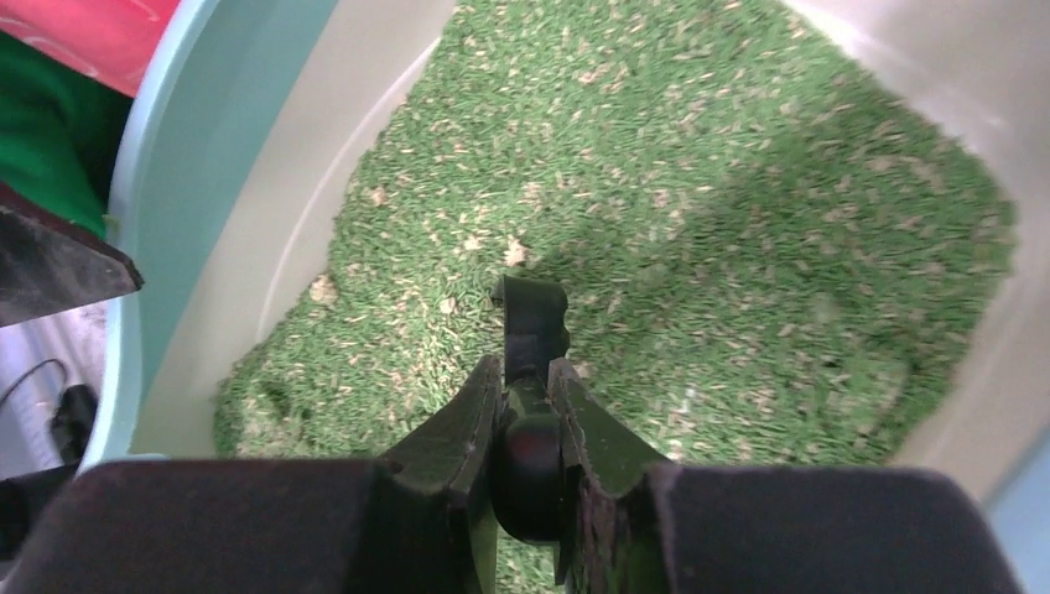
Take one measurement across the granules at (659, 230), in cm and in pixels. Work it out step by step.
Physical span ≈ 32.6 cm
Endpoints: (336, 225), (1013, 236)
Apparent span = √((1013 − 336)² + (236 − 225)²) = 677 px
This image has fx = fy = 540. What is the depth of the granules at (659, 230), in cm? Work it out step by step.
Distance = focal length × physical span / apparent span = 540 × 32.6 / 677 = 26.0 cm
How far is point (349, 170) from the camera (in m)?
0.308
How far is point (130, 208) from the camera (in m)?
0.208
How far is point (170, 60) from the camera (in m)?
0.187
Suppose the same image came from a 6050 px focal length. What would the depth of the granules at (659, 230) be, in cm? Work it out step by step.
Distance = focal length × physical span / apparent span = 6050 × 32.6 / 677 = 291.3 cm
